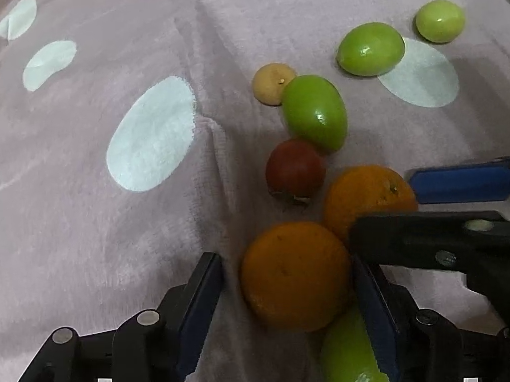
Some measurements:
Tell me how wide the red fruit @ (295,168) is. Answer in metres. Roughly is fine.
Looks like 0.03 m.
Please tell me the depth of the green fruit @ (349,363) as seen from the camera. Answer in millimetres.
About 95 mm from the camera.
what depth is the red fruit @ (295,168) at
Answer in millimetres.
I'd estimate 145 mm.
